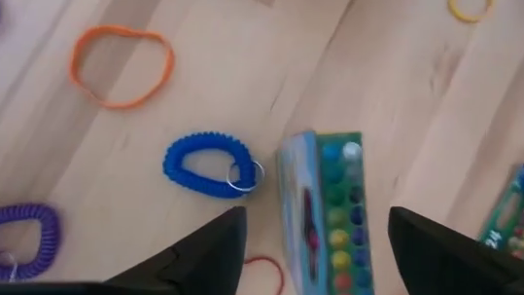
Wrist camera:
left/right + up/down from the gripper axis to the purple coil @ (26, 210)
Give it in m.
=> Move 0.17 m left and 0.03 m down.
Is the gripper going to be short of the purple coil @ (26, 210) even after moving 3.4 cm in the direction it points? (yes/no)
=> Yes.
